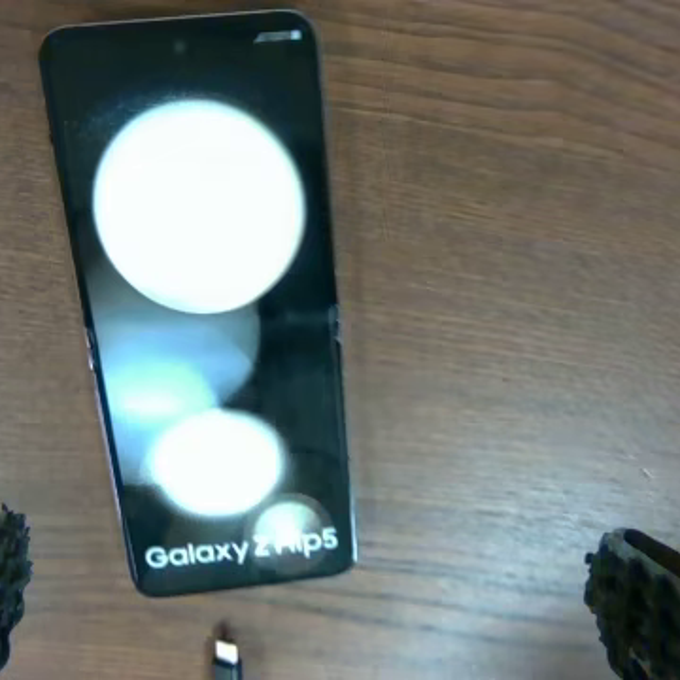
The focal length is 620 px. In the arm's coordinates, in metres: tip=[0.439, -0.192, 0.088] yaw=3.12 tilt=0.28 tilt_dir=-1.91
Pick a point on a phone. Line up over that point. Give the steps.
Phone: pixel (184, 101)
Spot straight below the gripper: (293, 401)
Gap right in the picture ~ -0.028 m
Gap up in the picture ~ 0.081 m
Picture right, in the arm's axes = (cos(yaw), sin(yaw)) = (cos(3.12), sin(3.12)) = (-1.000, 0.022)
Picture up, in the arm's axes = (-sin(yaw), cos(yaw)) = (-0.022, -1.000)
Move = gap right * picture right + gap up * picture up = -0.028 * (-1.000, 0.022) + 0.081 * (-0.022, -1.000) = (0.026, -0.082) m
Goal = tip + move = (0.439, -0.192) + (0.026, -0.082) = (0.465, -0.274) m
Distance to move = sqrt(0.026**2 + (-0.082)**2) = 0.086 m
Lined up to begin with (within 0.02 m)? 0.086 >= 0.02, so no
